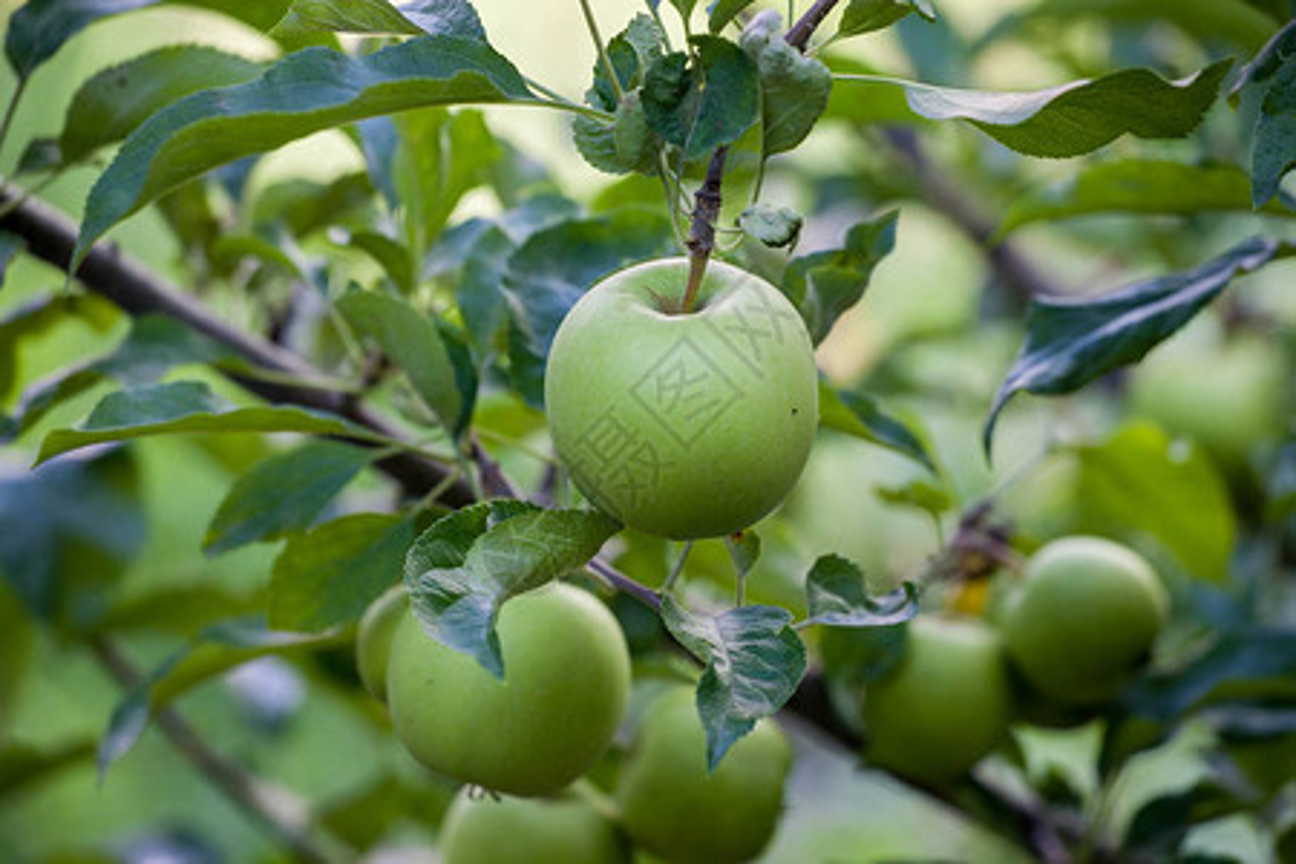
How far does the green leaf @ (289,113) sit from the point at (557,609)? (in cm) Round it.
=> 16 cm
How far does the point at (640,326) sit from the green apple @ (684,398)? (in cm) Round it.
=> 2 cm
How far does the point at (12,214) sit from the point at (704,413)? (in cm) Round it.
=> 31 cm
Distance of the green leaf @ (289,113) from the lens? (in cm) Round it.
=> Maybe 54 cm.
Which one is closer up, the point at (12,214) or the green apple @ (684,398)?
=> It's the green apple @ (684,398).
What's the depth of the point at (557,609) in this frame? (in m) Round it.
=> About 0.60 m from the camera.
